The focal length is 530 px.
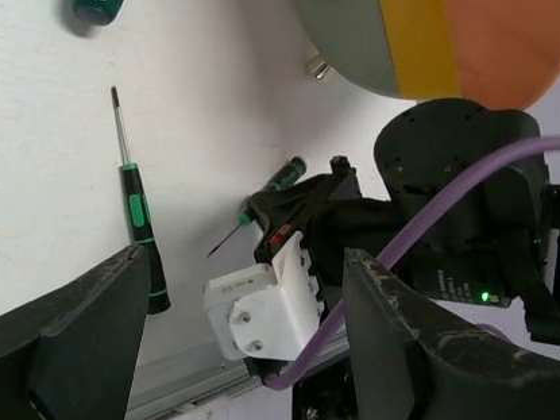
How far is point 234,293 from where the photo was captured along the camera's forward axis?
0.278m

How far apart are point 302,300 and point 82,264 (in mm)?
132

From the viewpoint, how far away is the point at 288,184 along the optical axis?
1.555 ft

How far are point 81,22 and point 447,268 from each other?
253 millimetres

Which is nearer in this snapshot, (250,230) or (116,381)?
(116,381)

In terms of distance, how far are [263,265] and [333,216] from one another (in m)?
0.058

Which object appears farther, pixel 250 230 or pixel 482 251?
pixel 250 230

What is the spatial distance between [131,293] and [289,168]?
0.360 metres

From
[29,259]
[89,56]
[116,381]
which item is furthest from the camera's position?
[89,56]

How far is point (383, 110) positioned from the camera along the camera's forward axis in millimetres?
659

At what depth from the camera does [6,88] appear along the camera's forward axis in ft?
0.891

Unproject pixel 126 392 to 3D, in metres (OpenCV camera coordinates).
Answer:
(-0.037, 0.043, 0.126)

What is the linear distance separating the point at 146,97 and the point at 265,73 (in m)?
0.138

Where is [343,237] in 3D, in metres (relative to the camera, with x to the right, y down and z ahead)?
(0.038, 0.016, 0.320)

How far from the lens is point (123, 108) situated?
0.334 metres

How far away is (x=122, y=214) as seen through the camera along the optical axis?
0.335 m

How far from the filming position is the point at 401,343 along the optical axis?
3.28 inches

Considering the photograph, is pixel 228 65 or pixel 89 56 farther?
pixel 228 65

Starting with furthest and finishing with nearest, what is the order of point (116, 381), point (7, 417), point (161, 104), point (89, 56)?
point (161, 104) > point (89, 56) > point (116, 381) > point (7, 417)

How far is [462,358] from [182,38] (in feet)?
1.143

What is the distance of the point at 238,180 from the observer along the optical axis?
43.1 cm

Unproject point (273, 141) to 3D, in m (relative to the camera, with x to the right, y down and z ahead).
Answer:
(-0.006, -0.061, 0.468)

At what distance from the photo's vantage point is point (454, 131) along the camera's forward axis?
0.790 feet
